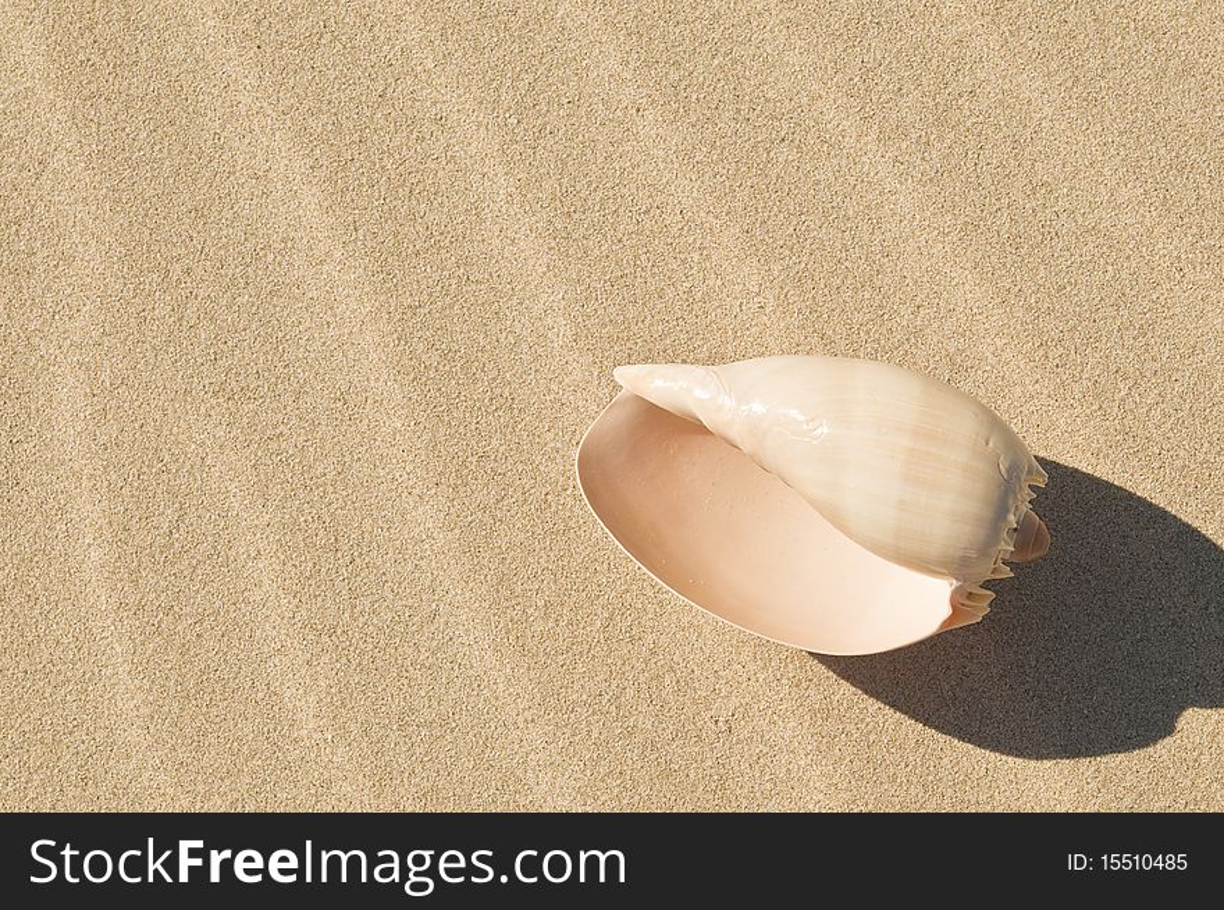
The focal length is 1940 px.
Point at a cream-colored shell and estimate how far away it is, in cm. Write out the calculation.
Position in the image: (871, 452)
Edges: (621, 369), (1021, 519)
Size in the image = √((1021 − 621)² + (519 − 369)²) = 427 px
True size ≈ 18.1 cm
Depth = focal length × true size / size in the image = 1940 × 18.1 / 427 = 82.2 cm
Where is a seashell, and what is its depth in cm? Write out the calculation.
Position in the image: (815, 494)
Edges: (582, 457), (1049, 540)
Size in the image = √((1049 − 582)² + (540 − 457)²) = 474 px
True size ≈ 20.9 cm
Depth = focal length × true size / size in the image = 1940 × 20.9 / 474 = 85.5 cm
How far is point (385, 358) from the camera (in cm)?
92.9
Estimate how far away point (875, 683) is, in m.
0.901
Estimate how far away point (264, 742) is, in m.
0.903
